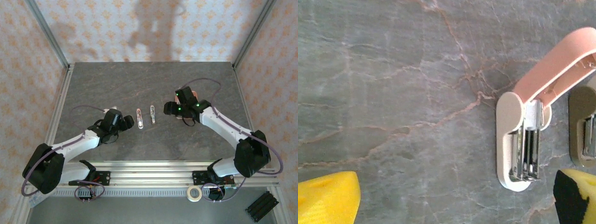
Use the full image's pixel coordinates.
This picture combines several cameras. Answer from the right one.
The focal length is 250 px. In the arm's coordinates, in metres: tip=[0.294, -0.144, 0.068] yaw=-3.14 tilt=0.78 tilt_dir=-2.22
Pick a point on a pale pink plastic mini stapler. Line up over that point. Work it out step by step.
Pale pink plastic mini stapler: pixel (533, 118)
Going straight down, the gripper lands at: (404, 164)
Error right in the image ≈ 0.079 m
Error up in the image ≈ 0.025 m
Image right, in the arm's axes = (cos(yaw), sin(yaw)) = (cos(-3.14), sin(-3.14)) = (-1.000, -0.002)
Image up, in the arm's axes = (-sin(yaw), cos(yaw)) = (0.002, -1.000)
Move = error right · image right + error up · image up = 0.079 · (-1.000, -0.002) + 0.025 · (0.002, -1.000) = (-0.079, -0.025) m
Goal = tip + move = (0.294, -0.144) + (-0.079, -0.025) = (0.215, -0.169) m
Length of the move = √((-0.079)² + (-0.025)²) = 0.083 m
Lined up before moving (within 0.02 m)? 0.083 ≥ 0.02, so no
